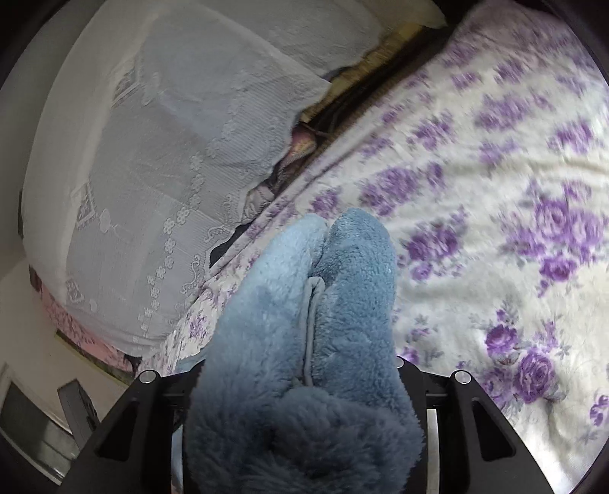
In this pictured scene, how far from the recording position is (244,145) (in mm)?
471

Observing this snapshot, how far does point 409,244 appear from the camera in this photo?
160mm

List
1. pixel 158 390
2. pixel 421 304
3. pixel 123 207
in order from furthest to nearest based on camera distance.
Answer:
pixel 123 207 → pixel 421 304 → pixel 158 390

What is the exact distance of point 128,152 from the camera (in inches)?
18.43

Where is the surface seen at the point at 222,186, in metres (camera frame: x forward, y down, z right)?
(0.540, -0.181, -0.210)

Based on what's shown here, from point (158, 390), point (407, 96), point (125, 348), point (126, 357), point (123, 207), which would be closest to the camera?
point (158, 390)

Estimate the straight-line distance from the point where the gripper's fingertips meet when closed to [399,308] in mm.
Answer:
60

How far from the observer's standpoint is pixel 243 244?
439 mm

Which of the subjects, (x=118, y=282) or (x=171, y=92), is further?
(x=118, y=282)

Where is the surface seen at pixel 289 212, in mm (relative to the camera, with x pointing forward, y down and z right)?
(339, -69, -26)

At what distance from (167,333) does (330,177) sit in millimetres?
881

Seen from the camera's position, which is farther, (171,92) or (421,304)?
(171,92)

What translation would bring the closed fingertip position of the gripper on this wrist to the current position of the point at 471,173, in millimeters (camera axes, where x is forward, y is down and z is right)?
(4, -100, 120)

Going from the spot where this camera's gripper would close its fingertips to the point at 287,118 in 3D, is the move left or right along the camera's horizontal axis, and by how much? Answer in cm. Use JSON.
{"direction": "left", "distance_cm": 4.1}

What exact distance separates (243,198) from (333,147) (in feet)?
0.977

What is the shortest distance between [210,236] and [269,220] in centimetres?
31.7

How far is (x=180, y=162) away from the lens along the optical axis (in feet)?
1.639

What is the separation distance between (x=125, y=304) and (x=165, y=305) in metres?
0.204

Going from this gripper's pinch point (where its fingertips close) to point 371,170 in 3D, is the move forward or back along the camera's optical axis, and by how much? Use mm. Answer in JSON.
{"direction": "forward", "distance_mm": 113}

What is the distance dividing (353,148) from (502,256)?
0.810 feet

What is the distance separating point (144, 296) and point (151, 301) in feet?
0.104

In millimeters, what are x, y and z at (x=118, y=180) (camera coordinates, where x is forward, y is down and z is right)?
(502, -236, -560)

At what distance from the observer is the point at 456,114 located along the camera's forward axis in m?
0.177

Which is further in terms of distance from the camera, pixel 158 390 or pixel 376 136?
pixel 376 136

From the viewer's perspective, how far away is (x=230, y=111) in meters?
0.424

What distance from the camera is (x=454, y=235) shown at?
12.8cm

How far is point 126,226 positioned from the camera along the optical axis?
57.3 centimetres
